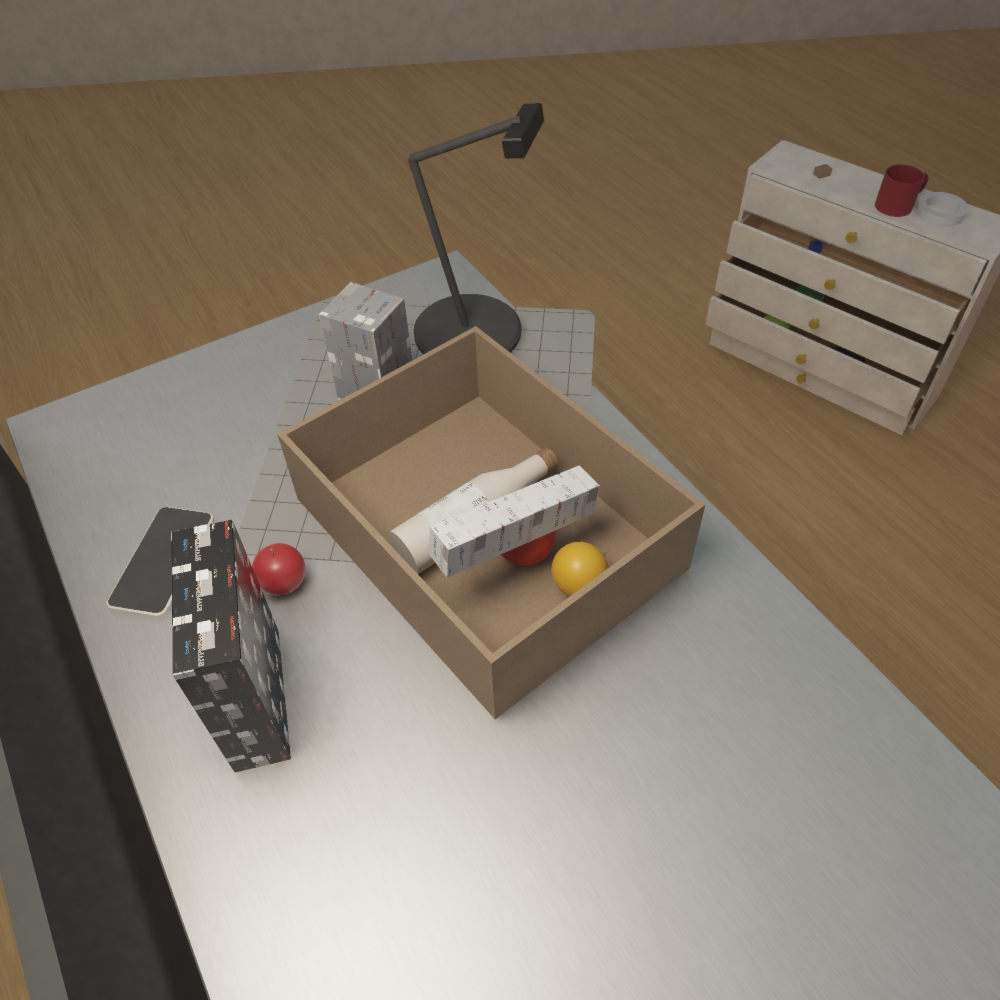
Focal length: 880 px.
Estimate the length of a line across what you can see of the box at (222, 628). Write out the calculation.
True size ~ 25.6 cm
Endpoints: (212, 523), (237, 771)
Size in pixels = sqrt((237 - 212)**2 + (771 - 523)**2) = 249 px
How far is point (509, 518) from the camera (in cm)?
93.9
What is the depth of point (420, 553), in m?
1.014
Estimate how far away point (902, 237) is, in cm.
212.1
